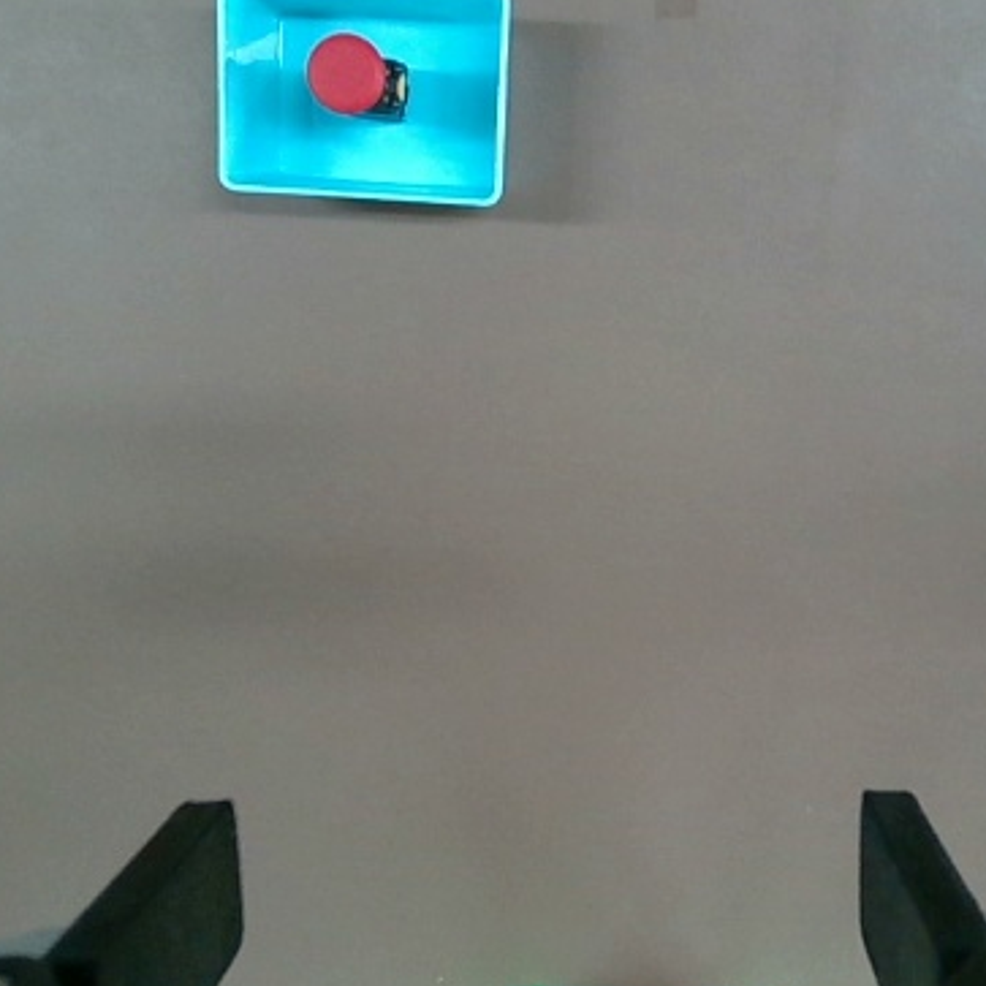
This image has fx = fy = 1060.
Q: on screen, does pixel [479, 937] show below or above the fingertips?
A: below
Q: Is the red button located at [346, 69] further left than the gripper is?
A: yes
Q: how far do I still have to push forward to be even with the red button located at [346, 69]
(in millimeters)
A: about 376 millimeters
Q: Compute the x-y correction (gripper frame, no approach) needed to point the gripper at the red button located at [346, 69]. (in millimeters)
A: left 127 millimeters, up 205 millimeters
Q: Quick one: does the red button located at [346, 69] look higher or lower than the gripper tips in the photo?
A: higher
